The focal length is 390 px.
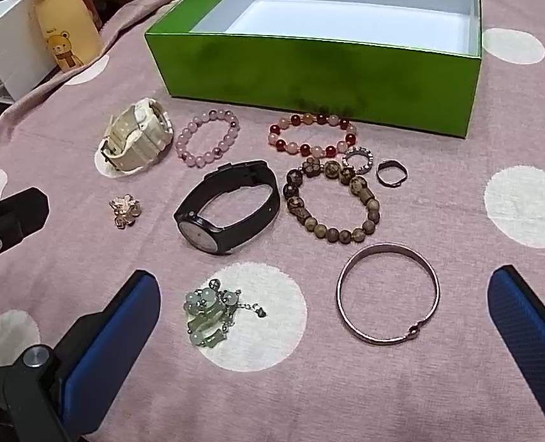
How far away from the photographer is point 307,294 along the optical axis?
0.229m

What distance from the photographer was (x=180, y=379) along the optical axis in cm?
21.4

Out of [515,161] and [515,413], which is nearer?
[515,413]

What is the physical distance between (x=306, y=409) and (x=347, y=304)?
6.5 centimetres

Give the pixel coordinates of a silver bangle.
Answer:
[387,302]

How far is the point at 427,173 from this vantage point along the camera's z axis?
25.6 cm

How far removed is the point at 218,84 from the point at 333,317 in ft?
0.704

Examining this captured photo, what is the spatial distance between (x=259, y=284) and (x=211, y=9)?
0.985 ft

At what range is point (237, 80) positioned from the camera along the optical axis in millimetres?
307

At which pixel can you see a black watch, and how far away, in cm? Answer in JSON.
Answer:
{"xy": [230, 208], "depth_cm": 27.4}

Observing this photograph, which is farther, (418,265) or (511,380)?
(418,265)

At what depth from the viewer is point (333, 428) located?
0.184m

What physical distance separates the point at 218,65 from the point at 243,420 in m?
0.258

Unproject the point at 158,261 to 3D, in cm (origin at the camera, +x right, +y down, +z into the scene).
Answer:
(-7.8, 2.9, 26.2)

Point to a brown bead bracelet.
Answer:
(332, 201)

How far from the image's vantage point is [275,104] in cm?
31.3

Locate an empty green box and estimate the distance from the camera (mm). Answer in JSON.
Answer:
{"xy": [319, 64], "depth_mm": 260}

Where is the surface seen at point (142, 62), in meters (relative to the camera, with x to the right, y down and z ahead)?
(-0.156, -0.176, 0.412)

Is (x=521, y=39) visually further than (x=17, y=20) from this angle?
No

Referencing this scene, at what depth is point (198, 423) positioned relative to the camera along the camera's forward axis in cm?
19.8

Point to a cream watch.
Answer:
[137,134]

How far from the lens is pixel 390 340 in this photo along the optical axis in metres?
0.200
